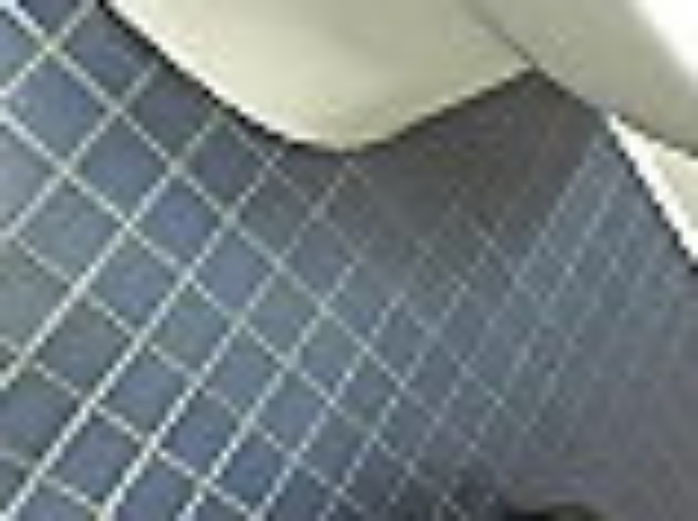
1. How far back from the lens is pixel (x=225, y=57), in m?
0.530 m.
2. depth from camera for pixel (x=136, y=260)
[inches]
21.0 in.
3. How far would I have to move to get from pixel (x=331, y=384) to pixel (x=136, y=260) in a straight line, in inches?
7.0 in.
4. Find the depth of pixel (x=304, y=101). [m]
0.535 m.
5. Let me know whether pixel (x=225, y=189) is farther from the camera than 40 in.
No.
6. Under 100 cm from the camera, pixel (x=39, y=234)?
Yes.
